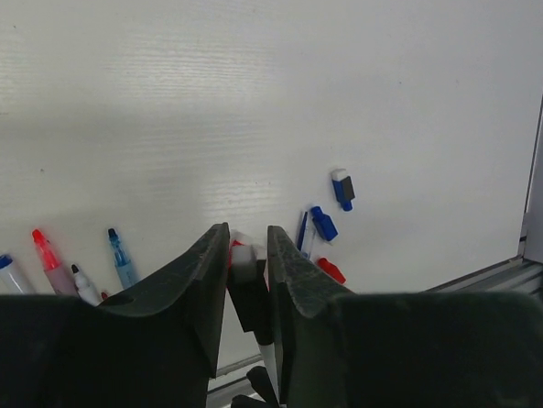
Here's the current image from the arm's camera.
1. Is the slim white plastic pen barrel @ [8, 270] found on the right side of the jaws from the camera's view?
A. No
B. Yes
A
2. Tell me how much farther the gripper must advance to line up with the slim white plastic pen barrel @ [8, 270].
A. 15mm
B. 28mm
A
